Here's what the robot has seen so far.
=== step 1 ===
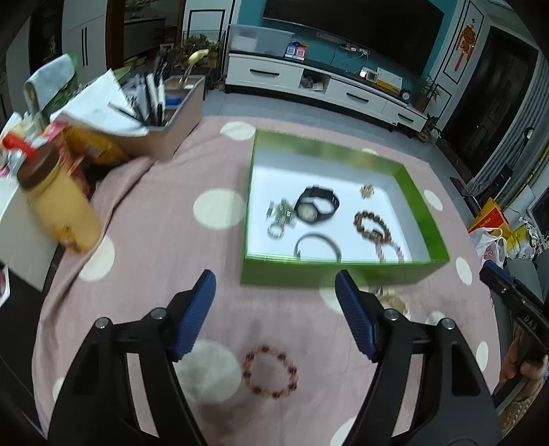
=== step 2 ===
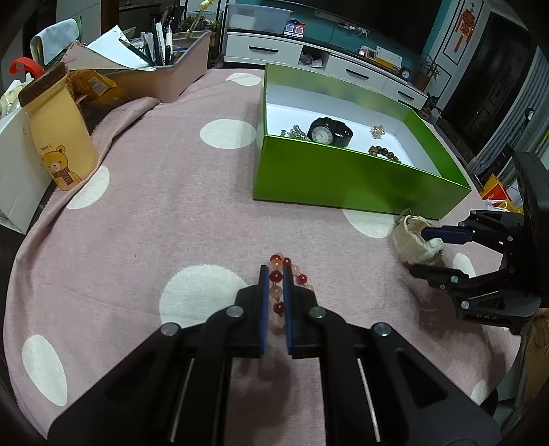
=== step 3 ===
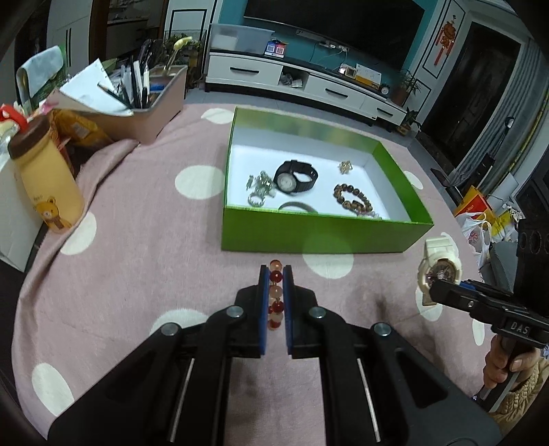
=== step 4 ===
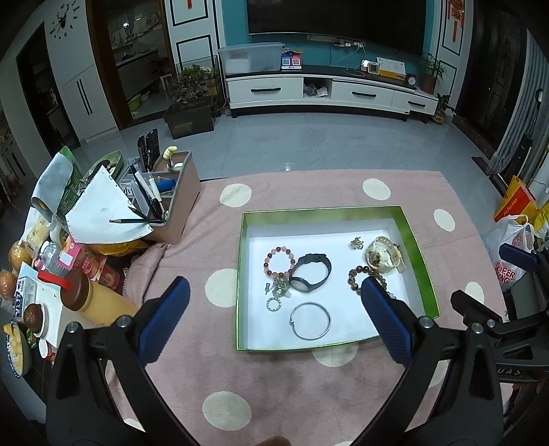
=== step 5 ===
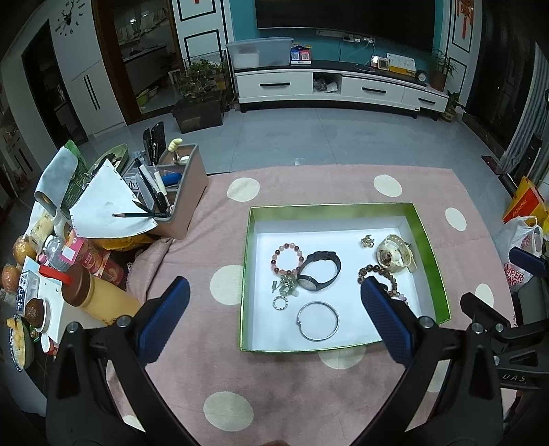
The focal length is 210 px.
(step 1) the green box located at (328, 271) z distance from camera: 0.194 meters.
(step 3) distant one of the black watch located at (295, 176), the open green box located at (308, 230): The black watch.
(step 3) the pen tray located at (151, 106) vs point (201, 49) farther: Point (201, 49).
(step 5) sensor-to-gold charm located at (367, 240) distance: 0.341 meters.
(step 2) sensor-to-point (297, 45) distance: 1.247 meters.
